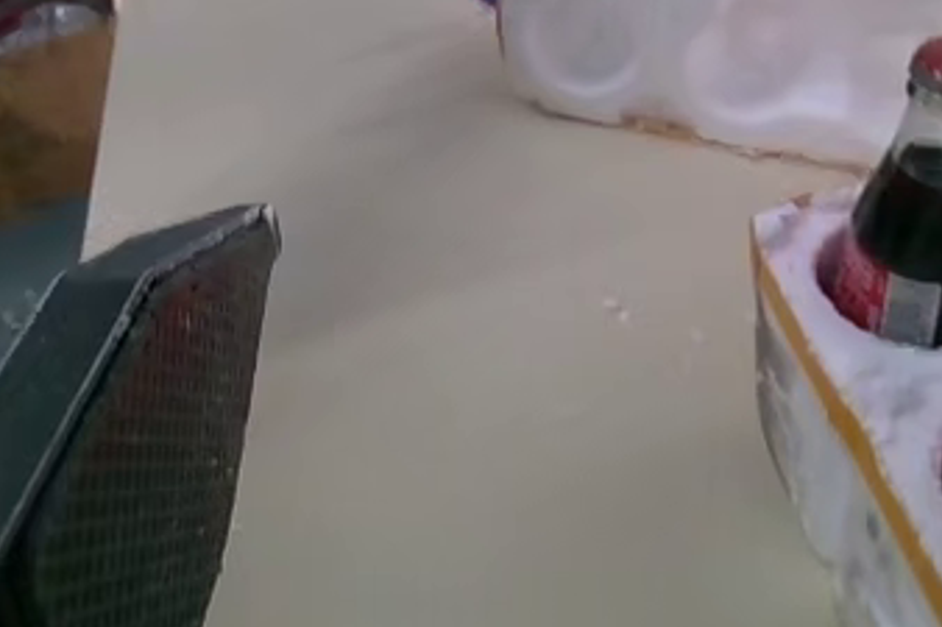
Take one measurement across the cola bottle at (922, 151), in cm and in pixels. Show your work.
True span: about 9.7 cm
Edge pixels: (904, 342), (934, 37)
Apparent span = sqrt((934 - 904)^2 + (342 - 37)^2) = 306 px
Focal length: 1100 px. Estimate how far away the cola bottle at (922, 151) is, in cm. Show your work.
Distance = focal length * true span / apparent span = 1100 * 9.7 / 306 = 34.9 cm
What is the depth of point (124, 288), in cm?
7.3
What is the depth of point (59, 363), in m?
0.067
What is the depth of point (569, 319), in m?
0.500
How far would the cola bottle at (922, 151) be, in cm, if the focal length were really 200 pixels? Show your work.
Distance = focal length * true span / apparent span = 200 * 9.7 / 306 = 6.3 cm
